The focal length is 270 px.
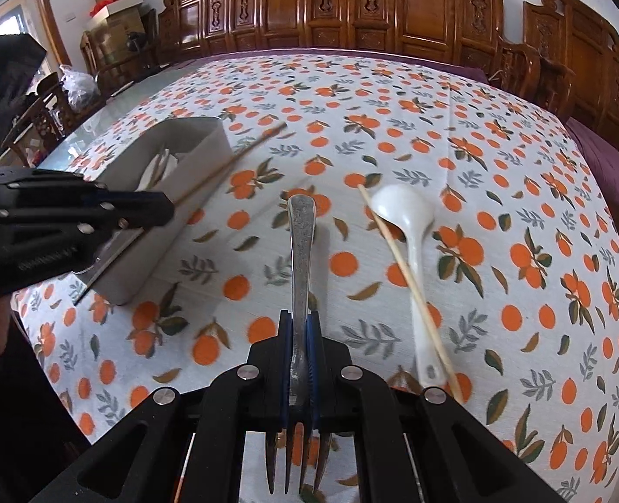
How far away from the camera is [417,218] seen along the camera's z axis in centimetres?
19.0

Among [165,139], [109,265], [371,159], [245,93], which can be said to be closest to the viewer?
[109,265]

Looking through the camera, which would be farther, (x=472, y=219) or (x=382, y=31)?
(x=382, y=31)

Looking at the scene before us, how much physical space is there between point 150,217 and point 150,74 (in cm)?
187.0

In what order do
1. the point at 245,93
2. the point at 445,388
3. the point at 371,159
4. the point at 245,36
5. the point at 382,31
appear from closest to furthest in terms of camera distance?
the point at 445,388 → the point at 371,159 → the point at 245,93 → the point at 382,31 → the point at 245,36

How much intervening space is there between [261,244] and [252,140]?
0.544 feet

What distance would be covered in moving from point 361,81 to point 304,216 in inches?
15.25

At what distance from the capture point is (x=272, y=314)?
178mm

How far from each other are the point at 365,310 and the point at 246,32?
63.70 inches

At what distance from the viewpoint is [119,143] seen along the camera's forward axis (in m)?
0.39

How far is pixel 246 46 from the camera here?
1169 mm

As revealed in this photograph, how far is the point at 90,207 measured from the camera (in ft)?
0.34

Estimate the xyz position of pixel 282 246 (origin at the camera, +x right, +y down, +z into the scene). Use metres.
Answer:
(-0.021, -0.004, 0.210)

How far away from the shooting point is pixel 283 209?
0.23m

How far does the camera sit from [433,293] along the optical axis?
0.17 metres

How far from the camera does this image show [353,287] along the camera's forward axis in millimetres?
184

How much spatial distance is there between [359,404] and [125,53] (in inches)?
84.78

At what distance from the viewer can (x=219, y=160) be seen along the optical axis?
9.89 inches

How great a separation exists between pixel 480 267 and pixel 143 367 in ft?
0.88

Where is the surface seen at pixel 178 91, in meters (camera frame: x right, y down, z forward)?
(-0.318, -0.395, 0.517)

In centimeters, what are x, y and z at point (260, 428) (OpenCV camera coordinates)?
(-1.4, 5.2, 6.6)

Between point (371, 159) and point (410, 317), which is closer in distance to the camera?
point (410, 317)
